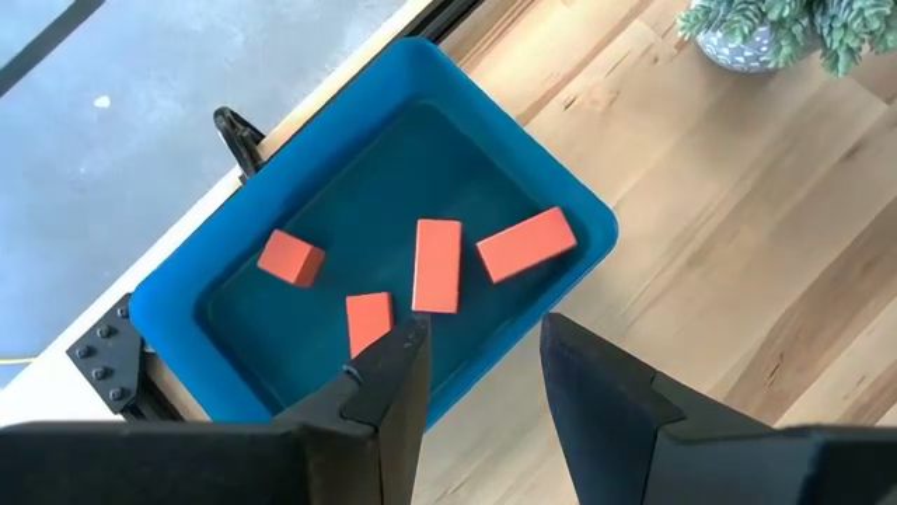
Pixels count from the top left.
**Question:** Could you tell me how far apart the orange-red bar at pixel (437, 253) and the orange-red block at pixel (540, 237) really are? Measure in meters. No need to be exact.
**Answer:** About 0.07 m

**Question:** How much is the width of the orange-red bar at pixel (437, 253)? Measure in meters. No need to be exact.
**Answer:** About 0.03 m

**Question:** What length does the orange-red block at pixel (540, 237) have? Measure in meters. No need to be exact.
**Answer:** About 0.06 m

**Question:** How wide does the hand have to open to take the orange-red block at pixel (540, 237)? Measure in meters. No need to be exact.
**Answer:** About 0.03 m

